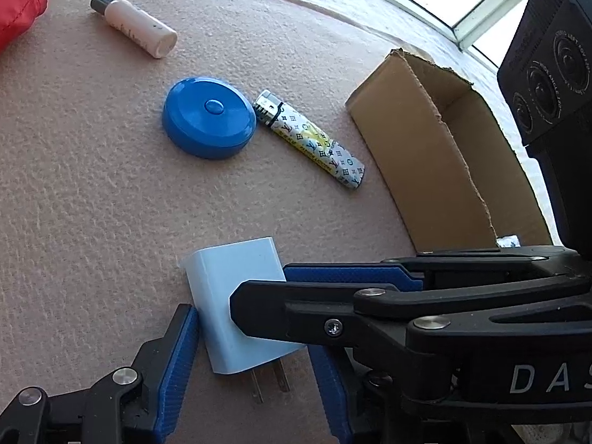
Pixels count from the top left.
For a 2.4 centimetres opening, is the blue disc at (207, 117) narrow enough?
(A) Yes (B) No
B
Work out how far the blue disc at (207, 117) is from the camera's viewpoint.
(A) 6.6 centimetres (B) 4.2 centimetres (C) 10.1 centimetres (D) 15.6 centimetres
D
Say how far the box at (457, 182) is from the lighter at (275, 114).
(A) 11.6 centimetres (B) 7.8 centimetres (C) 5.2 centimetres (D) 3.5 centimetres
A
